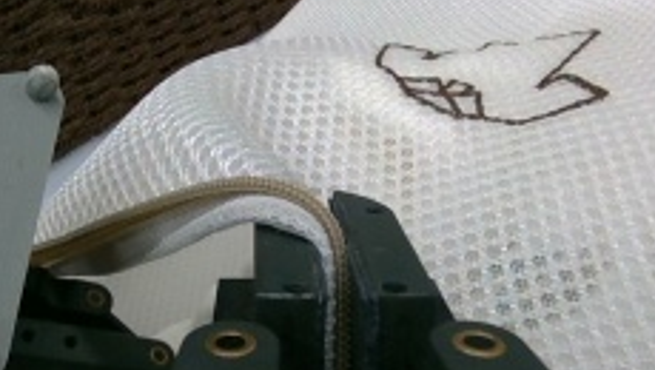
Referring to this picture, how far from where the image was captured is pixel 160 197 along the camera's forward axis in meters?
0.120

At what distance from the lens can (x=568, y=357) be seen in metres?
0.107

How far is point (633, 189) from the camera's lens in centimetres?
13.7

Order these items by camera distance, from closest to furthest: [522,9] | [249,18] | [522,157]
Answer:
[522,157]
[522,9]
[249,18]

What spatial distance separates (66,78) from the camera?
293 millimetres

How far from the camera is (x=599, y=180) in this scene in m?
0.141

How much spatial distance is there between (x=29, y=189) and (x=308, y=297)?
0.047m

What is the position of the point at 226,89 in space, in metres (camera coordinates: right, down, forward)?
(-0.027, -0.025, 0.161)

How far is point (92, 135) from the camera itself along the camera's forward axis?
0.318 m

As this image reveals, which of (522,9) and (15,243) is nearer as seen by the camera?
(15,243)

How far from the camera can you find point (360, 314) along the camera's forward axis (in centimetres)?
8.0

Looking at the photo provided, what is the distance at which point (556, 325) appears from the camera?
0.112 metres

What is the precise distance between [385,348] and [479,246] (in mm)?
56

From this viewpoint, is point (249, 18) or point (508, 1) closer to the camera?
point (508, 1)

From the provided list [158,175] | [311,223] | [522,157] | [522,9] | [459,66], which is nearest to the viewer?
[311,223]

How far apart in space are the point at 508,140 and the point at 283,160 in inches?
2.27

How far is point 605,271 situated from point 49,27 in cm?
25.6

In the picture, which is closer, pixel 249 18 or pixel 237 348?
pixel 237 348

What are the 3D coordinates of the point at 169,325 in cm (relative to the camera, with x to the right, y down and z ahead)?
(-5.7, 5.1, 21.7)

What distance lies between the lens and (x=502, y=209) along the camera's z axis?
0.445 ft

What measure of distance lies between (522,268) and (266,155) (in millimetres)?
56

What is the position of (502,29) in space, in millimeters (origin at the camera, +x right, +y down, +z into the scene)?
(53, -48, 199)

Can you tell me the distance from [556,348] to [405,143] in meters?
0.063
